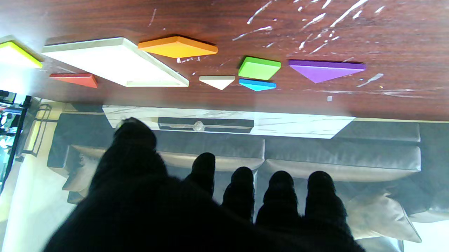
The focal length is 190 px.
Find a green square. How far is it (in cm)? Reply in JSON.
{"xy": [257, 68], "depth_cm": 26.4}
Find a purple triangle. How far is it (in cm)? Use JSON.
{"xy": [321, 71], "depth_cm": 25.5}
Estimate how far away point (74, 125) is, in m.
0.873
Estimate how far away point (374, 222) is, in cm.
54.8
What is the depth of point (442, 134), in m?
0.546
